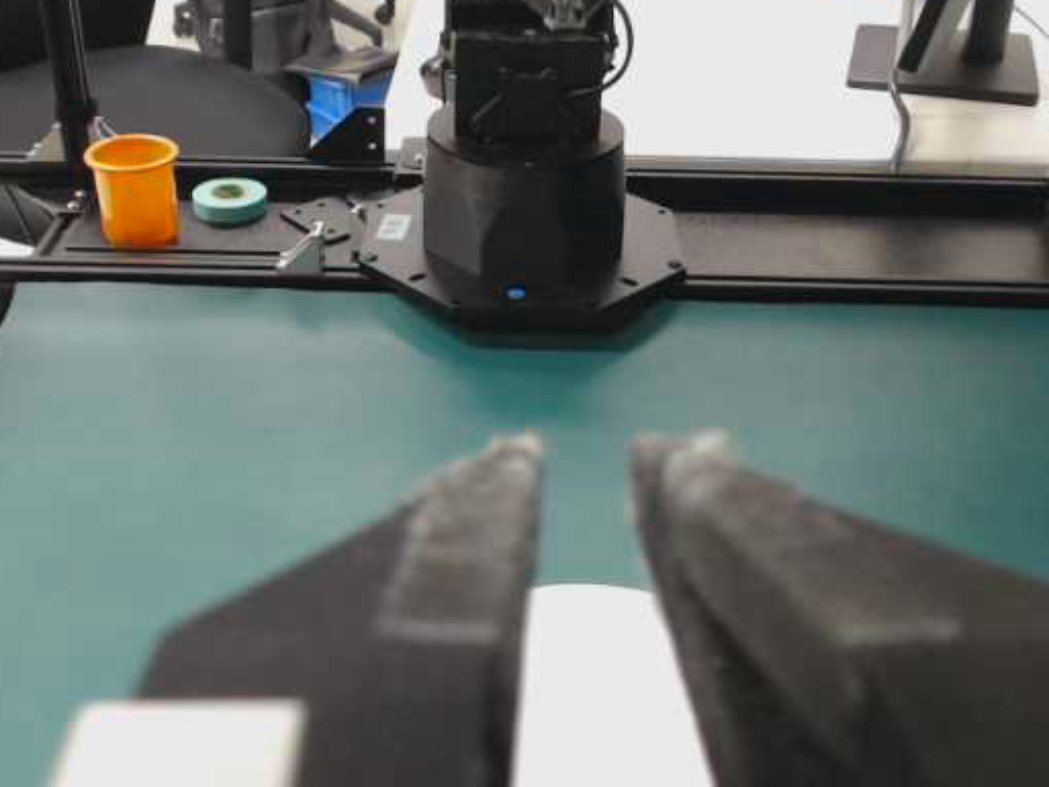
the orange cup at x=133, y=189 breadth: 4.7 cm
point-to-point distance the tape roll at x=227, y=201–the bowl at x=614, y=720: 47.2 cm
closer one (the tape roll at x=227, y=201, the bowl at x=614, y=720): the bowl
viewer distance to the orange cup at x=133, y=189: 78.4 cm
